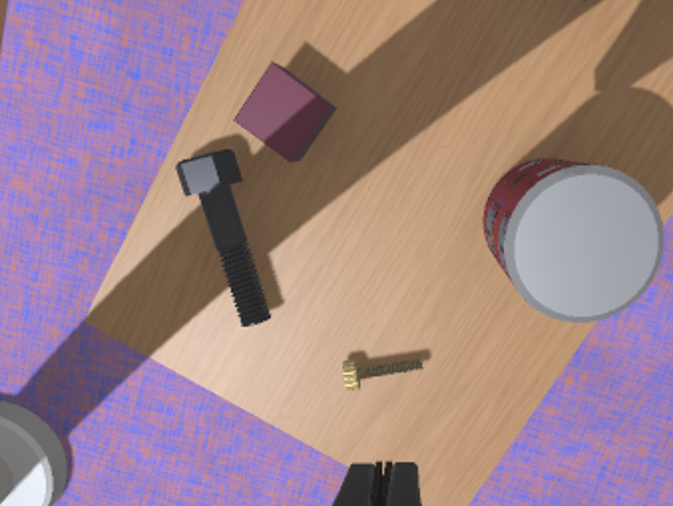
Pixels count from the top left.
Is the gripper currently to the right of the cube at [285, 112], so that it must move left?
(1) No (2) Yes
2
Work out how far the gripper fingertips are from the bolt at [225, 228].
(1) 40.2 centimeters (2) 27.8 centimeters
2
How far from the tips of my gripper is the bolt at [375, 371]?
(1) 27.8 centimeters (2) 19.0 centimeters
1
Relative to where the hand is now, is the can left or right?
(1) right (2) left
1
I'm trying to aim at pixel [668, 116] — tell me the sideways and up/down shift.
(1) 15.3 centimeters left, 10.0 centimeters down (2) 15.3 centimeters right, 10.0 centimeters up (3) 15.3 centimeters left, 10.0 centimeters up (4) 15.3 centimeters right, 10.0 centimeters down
2
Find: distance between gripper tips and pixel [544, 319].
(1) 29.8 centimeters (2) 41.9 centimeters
1
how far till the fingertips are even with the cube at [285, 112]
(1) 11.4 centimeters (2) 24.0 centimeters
2
